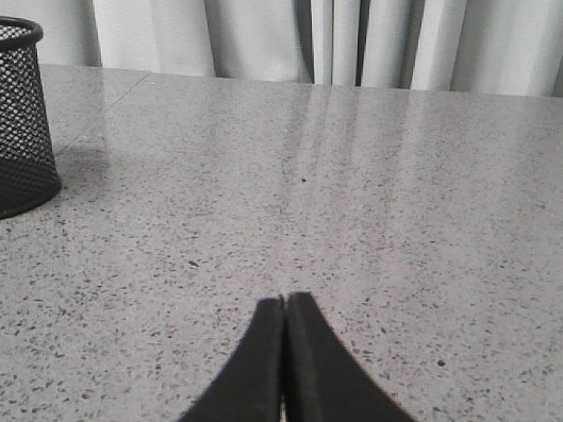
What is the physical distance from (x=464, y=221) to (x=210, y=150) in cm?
19.6

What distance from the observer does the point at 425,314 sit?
24.4cm

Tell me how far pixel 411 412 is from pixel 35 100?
9.84 inches

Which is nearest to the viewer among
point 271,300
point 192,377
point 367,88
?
point 271,300

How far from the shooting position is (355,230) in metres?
0.308

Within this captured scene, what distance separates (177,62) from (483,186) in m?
0.383

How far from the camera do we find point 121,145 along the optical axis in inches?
15.95

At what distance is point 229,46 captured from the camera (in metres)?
0.618

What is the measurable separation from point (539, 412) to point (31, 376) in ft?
0.625

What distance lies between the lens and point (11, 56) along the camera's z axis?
0.267m

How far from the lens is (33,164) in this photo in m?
0.304

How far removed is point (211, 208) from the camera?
32.1 centimetres

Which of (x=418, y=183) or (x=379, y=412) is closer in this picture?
(x=379, y=412)

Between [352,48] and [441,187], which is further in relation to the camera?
[352,48]

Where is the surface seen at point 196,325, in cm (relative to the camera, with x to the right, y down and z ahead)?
(-3.7, 5.0, 23.0)

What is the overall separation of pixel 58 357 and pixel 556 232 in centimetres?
27.8

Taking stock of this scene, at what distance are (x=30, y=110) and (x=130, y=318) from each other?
0.139 meters

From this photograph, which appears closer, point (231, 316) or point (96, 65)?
point (231, 316)

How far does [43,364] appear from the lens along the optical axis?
8.15 inches

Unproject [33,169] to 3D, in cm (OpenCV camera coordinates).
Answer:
(-14.4, -2.4, 30.5)

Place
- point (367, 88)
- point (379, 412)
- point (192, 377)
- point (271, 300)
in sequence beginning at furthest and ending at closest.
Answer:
point (367, 88) → point (192, 377) → point (271, 300) → point (379, 412)

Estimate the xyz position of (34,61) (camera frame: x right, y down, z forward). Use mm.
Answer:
(-135, -82, 286)

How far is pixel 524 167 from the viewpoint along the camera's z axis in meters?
0.402
